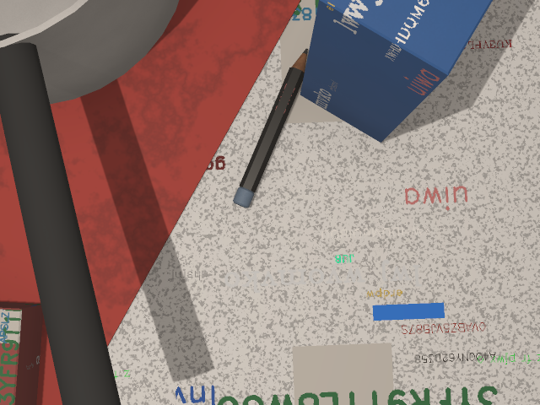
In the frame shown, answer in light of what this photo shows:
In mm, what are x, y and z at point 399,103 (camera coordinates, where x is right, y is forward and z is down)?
(61, 329, -47)

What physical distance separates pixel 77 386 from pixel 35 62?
14.4 centimetres

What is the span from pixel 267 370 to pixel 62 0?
0.835 feet

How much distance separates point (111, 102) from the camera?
1.383 ft

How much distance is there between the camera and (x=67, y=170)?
418 mm

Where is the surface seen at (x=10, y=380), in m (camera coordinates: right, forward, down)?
(-0.138, 0.371, 0.095)

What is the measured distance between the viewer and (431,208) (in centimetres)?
41.9

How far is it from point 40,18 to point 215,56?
108 millimetres

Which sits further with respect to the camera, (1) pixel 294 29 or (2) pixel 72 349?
(1) pixel 294 29

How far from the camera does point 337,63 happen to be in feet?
1.071

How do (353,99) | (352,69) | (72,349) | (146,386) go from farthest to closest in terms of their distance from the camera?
1. (146,386)
2. (353,99)
3. (352,69)
4. (72,349)

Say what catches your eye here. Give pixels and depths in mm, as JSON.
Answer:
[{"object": "pencil", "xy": [271, 132], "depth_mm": 413}]

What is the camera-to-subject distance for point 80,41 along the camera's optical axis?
341 mm

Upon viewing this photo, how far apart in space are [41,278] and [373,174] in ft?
0.701

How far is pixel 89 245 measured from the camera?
1.361ft

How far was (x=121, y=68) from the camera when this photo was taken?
1.351ft

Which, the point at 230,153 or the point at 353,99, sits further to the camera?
the point at 230,153

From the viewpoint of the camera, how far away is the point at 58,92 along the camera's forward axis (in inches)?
15.71
